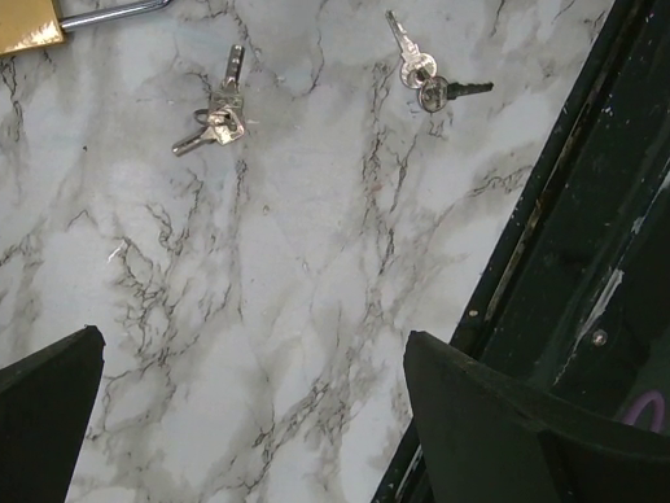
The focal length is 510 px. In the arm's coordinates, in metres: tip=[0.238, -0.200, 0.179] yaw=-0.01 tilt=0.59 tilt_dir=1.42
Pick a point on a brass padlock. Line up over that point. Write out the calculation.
Brass padlock: at (4, 1)
Going straight down, the gripper lands at: (238, 234)
Error right in the picture ≈ -0.110 m
Error up in the picture ≈ 0.122 m
Picture right, in the arm's axes = (cos(yaw), sin(yaw)) = (cos(-0.01), sin(-0.01)) = (1.000, -0.010)
Picture up, in the arm's axes = (-sin(yaw), cos(yaw)) = (0.010, 1.000)
Move = error right × picture right + error up × picture up = -0.110 × (1.000, -0.010) + 0.122 × (0.010, 1.000) = (-0.109, 0.123) m
Target = tip + move = (0.238, -0.200) + (-0.109, 0.123) = (0.129, -0.077) m
Distance to move = √((-0.109)² + 0.123²) = 0.164 m
Lined up before the move (within 0.02 m)? 0.164 ≥ 0.02, so no
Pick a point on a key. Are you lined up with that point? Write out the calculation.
Key: at (436, 92)
Going straight down, the gripper lands at: (238, 234)
Error right in the picture ≈ 0.115 m
Error up in the picture ≈ 0.081 m
Picture right, in the arm's axes = (cos(yaw), sin(yaw)) = (cos(-0.01), sin(-0.01)) = (1.000, -0.010)
Picture up, in the arm's axes = (-sin(yaw), cos(yaw)) = (0.010, 1.000)
Move = error right × picture right + error up × picture up = 0.115 × (1.000, -0.010) + 0.081 × (0.010, 1.000) = (0.116, 0.080) m
Target = tip + move = (0.238, -0.200) + (0.116, 0.080) = (0.354, -0.120) m
Distance to move = √(0.116² + 0.080²) = 0.141 m
Lined up (within 0.02 m)? 0.141 ≥ 0.02, so no
